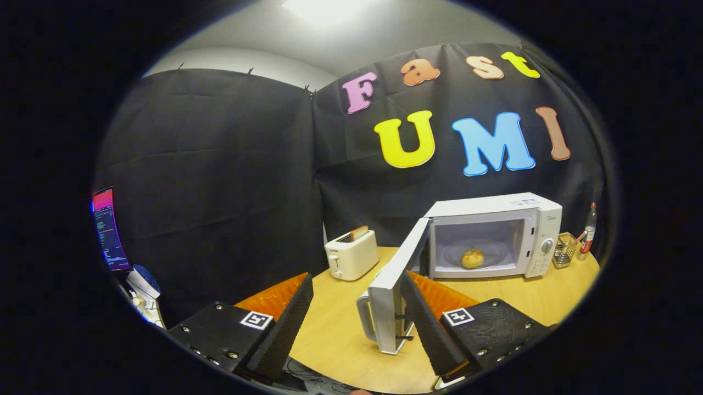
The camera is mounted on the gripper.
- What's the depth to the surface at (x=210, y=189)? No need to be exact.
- 59cm.
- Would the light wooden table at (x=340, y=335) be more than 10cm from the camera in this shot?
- Yes.
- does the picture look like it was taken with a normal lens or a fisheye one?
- it looks like a fisheye lens, with a curved view and black around the edges.
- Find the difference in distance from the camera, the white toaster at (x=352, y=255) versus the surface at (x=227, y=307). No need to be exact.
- 49cm.
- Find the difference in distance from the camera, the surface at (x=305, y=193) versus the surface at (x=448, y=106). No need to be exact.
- 34cm.
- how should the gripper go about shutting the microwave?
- push the open door gently until it closes
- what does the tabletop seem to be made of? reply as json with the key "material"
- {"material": "wood"}
